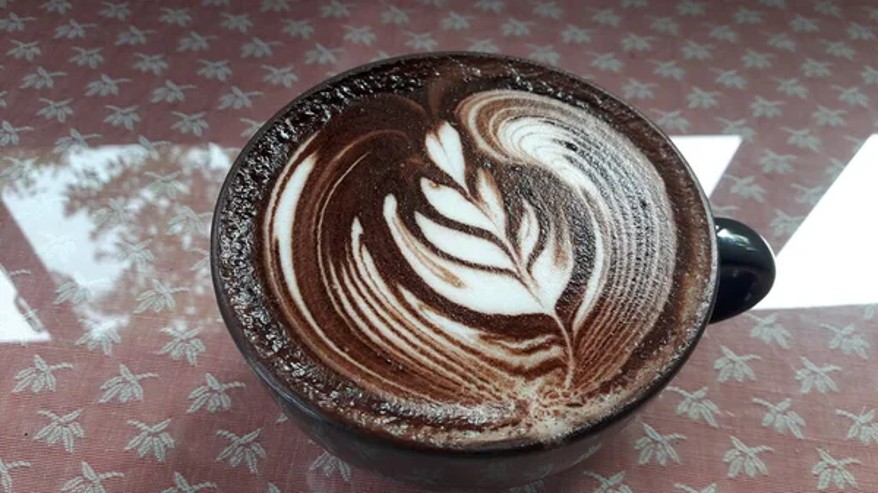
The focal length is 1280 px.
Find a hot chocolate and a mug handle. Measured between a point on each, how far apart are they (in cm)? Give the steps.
Hot chocolate: at (470, 252), depth ≈ 27.3 cm
Mug handle: at (741, 268), depth ≈ 28.3 cm
Offset in the image plane ≈ 6.0 cm
Depth offset = 28.3 - 27.3 = 1.0 cm
Total distance = √(offset in the image plane² + depth offset²) = √(6.0² + 1.0²) = 6.1 cm
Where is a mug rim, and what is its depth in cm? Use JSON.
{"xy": [429, 446], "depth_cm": 24.1}
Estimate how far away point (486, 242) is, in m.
0.28
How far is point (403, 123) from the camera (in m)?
0.30
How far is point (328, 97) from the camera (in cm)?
29.6
